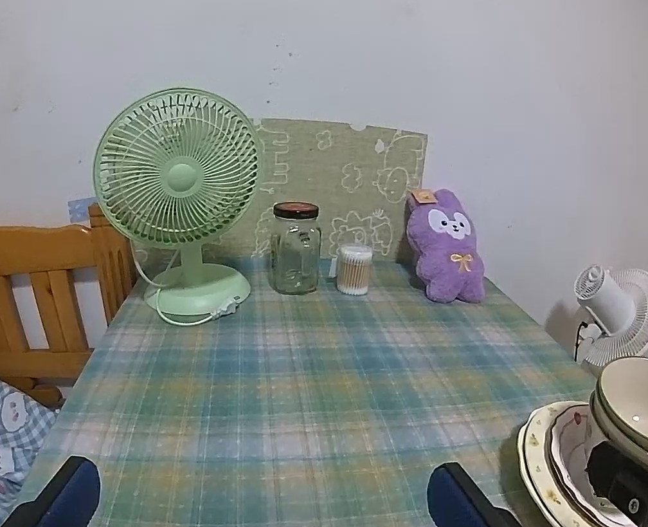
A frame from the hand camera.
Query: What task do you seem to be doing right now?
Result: Unclear; perhaps about to handle something on the table.
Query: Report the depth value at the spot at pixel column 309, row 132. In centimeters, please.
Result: 68.3
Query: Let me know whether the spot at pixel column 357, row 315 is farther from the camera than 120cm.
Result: nope
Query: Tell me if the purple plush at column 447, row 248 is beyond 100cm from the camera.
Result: nope
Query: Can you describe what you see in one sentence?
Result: A table with a plaid cloth holds a green fan, an empty glass jar with a dark lid, a container of cotton swabs, a purple plush toy and some stacked dishes, with a wooden chair or bed frame to the left and a white fan to the right.
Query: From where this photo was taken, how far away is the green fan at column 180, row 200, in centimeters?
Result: 45.0
